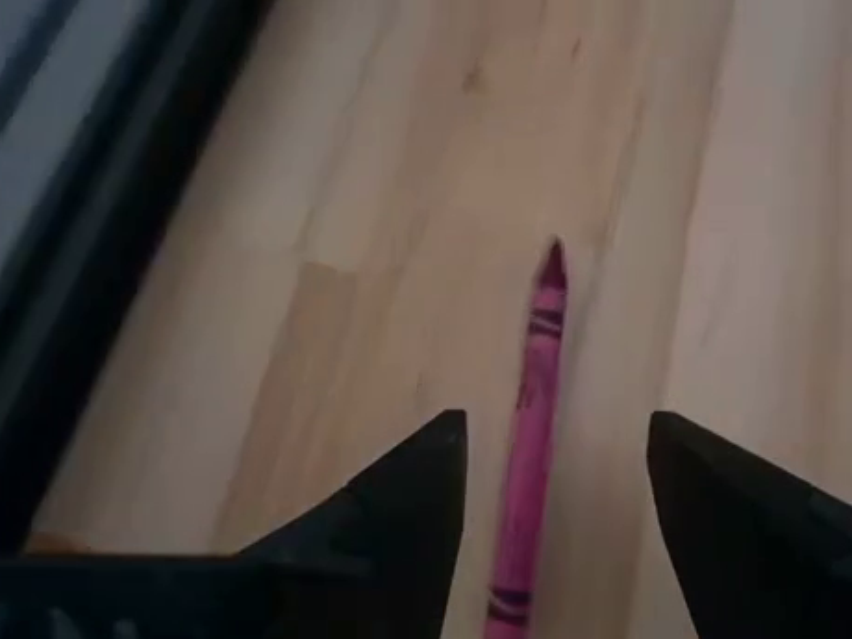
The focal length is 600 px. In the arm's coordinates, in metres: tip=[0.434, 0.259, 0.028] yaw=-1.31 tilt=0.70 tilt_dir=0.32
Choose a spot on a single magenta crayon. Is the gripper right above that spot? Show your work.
Single magenta crayon: at (528, 434)
Where the gripper would land: (561, 464)
Offset right in the image: about -0.007 m
Offset up in the image: about 0.006 m
Image right, in the arm's axes = (cos(yaw), sin(yaw)) = (cos(-1.31), sin(-1.31)) = (0.258, -0.966)
Image up, in the arm's axes = (-sin(yaw), cos(yaw)) = (0.966, 0.258)
Move = offset right * image right + offset up * image up = -0.007 * (0.258, -0.966) + 0.006 * (0.966, 0.258) = (0.004, 0.008) m
Target = tip + move = (0.434, 0.259) + (0.004, 0.008) = (0.438, 0.267) m
Distance to move = sqrt(0.004^2 + 0.008^2) = 0.009 m
Lined up (within 0.02 m)? 0.009 < 0.02, so yes
